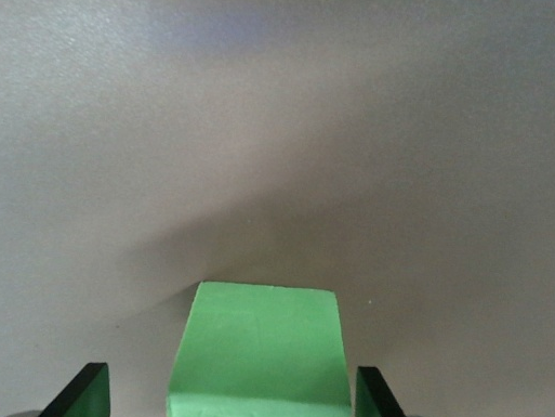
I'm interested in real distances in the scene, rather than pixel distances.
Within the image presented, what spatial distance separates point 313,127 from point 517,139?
7.6 cm

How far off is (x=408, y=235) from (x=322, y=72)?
0.074 m

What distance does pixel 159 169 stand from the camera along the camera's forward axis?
0.509ft

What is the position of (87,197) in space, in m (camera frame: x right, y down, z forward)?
(-0.073, -0.004, 0.159)

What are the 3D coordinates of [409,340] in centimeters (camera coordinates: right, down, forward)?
(6.2, 6.2, 19.7)

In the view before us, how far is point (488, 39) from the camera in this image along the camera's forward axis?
14.3cm

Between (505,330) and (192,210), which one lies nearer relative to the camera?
(192,210)

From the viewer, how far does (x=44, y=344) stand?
0.618 feet

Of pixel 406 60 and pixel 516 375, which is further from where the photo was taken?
pixel 516 375

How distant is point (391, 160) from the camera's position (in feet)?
0.520

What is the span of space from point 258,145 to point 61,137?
7.1 cm

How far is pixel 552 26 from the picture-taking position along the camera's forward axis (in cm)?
14.2

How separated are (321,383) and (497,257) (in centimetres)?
10.1

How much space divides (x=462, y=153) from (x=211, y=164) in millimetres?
93

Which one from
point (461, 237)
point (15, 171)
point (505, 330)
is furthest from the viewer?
point (505, 330)

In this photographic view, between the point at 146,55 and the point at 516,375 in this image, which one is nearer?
the point at 146,55

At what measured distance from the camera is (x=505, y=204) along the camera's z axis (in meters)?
0.169

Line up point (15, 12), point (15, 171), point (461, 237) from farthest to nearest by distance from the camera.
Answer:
point (461, 237)
point (15, 171)
point (15, 12)

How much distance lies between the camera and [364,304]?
0.187 metres

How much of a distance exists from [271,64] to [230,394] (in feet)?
0.345

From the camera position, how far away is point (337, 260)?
176mm

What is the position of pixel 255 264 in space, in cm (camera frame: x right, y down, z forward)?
(-0.9, 2.4, 17.5)

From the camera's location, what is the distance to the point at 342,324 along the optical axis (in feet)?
0.626
